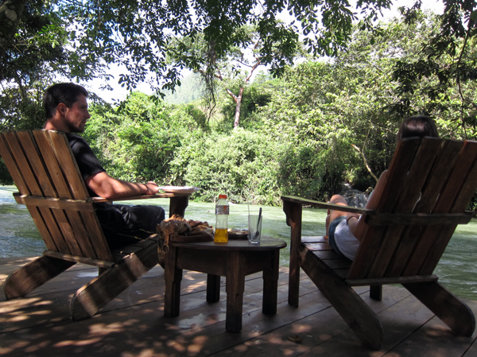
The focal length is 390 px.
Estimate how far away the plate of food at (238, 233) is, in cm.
225.0
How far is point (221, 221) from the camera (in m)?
2.053
